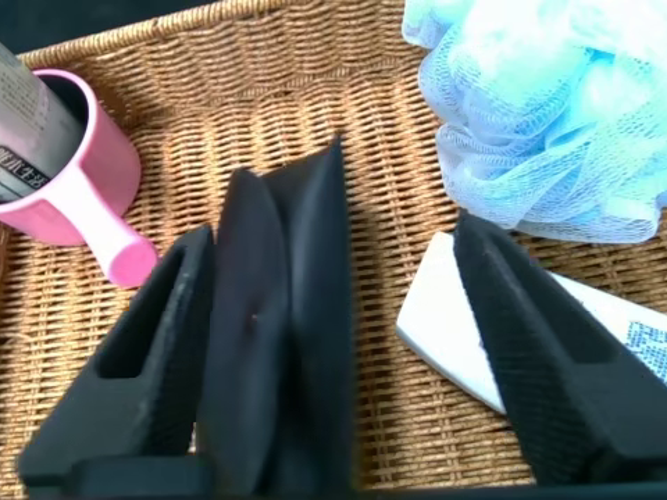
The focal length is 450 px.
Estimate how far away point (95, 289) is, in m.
0.249
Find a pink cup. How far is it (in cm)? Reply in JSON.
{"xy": [67, 214], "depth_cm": 19.7}
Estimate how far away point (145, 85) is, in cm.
25.9
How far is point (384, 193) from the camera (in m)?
0.242
